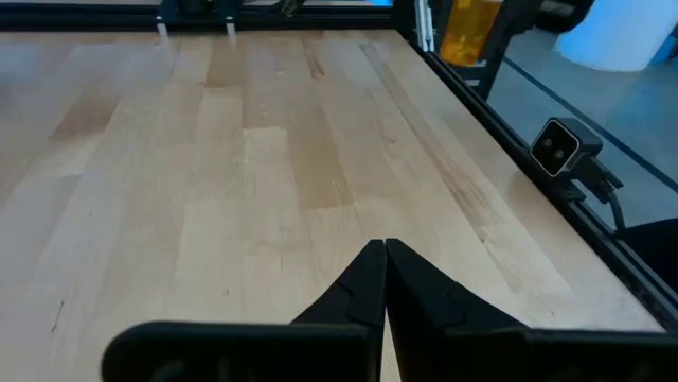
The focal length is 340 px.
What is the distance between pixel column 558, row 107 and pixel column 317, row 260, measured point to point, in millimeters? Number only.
2640
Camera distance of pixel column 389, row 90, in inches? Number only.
18.3
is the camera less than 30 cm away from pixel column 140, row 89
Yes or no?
no
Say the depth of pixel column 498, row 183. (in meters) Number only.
0.339
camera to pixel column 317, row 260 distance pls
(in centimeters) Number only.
25.6
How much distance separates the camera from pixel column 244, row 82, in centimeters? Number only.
45.2
